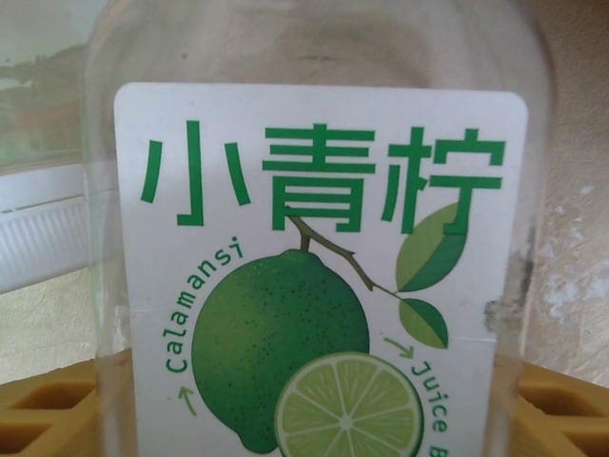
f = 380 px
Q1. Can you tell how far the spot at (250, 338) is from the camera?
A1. Maybe 5.1cm.

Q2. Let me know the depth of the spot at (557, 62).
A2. 8.2cm from the camera.

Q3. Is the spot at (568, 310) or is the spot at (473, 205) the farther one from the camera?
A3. Farther: the spot at (568, 310)

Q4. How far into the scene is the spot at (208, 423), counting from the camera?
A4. About 5.3cm from the camera.

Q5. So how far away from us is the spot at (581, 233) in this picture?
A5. About 8.7cm from the camera.

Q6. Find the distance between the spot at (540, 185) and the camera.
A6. About 8.6cm from the camera.

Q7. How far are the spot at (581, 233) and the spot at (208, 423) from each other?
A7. ~9.0cm

